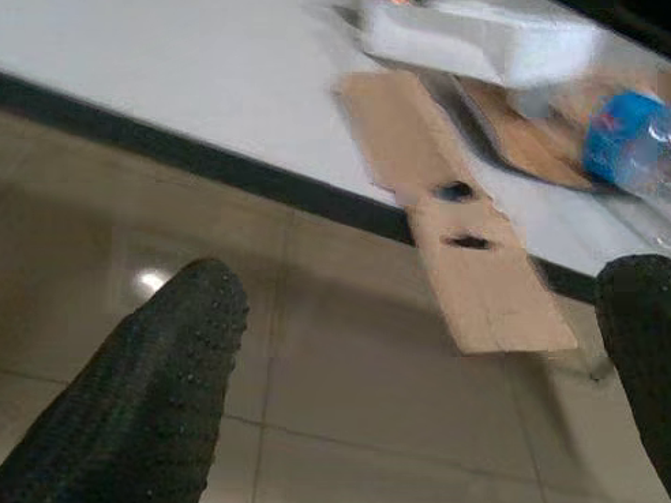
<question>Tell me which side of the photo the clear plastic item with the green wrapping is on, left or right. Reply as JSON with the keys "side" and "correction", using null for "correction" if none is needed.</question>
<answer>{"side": "right", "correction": "the wrapping is blue, not green"}</answer>
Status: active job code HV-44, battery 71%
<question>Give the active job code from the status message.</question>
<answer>HV-44</answer>
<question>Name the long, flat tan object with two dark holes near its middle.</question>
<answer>a strip of cardboard</answer>
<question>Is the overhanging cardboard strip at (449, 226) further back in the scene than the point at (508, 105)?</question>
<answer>No.</answer>
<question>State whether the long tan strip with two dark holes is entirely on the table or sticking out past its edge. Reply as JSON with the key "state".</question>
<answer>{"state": "sticking out past the edge"}</answer>
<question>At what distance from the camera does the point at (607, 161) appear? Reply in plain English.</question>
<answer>Relative to the camera, the point at (607, 161) sits at a depth of 291 mm.</answer>
